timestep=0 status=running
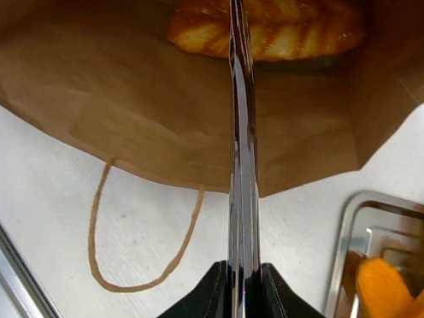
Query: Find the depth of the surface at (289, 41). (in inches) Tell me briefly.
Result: 11.4 inches, roughly.
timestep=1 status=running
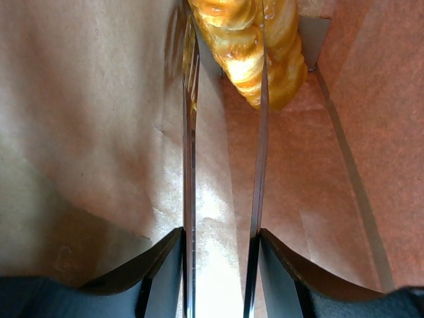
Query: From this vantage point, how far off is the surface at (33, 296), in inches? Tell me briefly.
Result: It's about 1.5 inches away.
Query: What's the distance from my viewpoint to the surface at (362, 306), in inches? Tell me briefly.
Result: Close to 1.7 inches.
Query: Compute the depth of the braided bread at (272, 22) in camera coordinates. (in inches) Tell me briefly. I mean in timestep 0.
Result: Close to 11.4 inches.
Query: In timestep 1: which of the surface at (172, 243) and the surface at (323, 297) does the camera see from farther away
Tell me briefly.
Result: It's the surface at (172, 243).
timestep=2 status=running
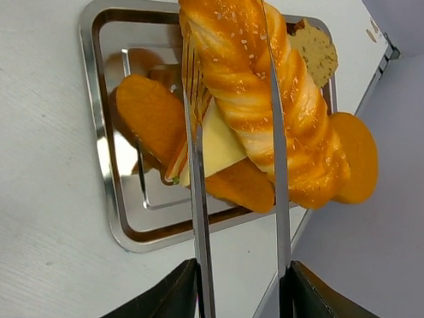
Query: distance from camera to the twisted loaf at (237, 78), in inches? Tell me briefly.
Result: The depth is 10.2 inches.
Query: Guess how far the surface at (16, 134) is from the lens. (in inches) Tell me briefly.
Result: It's 12.1 inches away.
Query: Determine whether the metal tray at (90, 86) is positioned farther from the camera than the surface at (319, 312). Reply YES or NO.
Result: YES
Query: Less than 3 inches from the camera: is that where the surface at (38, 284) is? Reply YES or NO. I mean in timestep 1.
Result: YES
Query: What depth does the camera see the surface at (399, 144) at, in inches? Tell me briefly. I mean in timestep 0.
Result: Its depth is about 14.2 inches.
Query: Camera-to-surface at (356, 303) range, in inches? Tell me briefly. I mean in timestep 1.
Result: About 1.8 inches from the camera.
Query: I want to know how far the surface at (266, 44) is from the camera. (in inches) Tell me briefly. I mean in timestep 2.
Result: That's 10.2 inches.
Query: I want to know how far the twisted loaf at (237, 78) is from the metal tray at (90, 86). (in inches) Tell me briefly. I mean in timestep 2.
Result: I get 6.0 inches.
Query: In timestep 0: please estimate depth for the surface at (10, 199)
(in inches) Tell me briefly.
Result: 15.1 inches or so.
